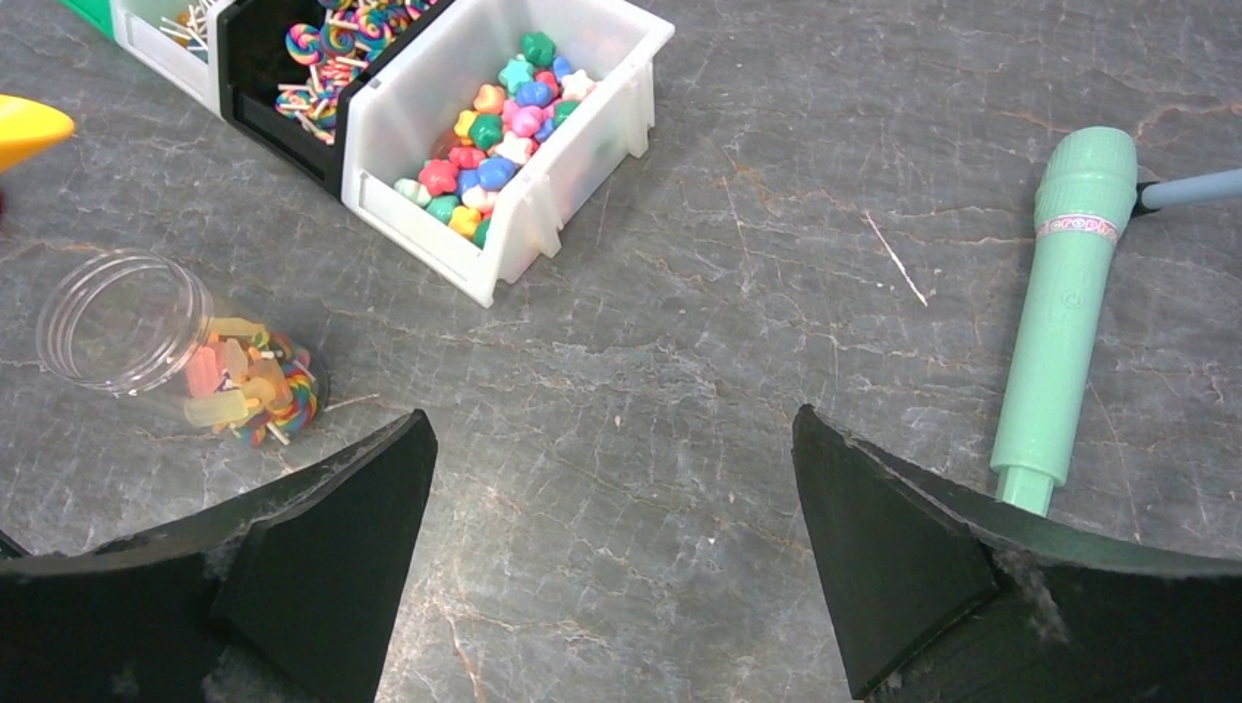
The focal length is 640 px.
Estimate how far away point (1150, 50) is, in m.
0.409
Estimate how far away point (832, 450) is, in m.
0.122
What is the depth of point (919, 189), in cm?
38.5
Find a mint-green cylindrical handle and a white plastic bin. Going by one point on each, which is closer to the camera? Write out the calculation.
Mint-green cylindrical handle: at (1084, 198), depth: about 33.0 cm
White plastic bin: at (610, 35), depth: about 37.4 cm
Compare the depths: 33.0 < 37.4
Closer: mint-green cylindrical handle
